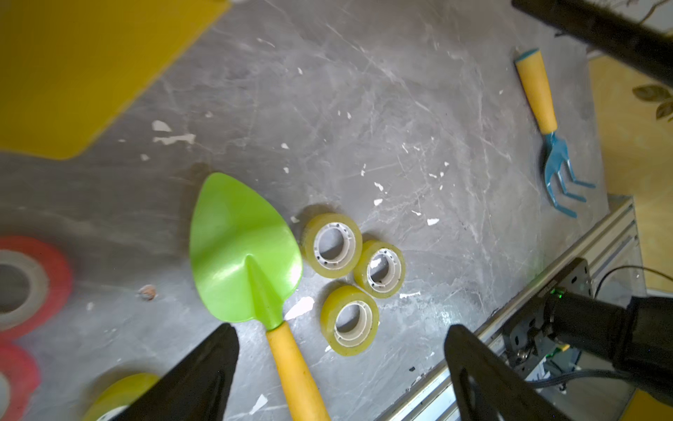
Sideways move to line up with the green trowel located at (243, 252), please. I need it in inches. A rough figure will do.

My estimate is 3 in to the left.

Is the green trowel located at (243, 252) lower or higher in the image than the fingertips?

The green trowel located at (243, 252) is higher in the image.

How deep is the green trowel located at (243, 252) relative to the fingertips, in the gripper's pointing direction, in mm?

77 mm more.

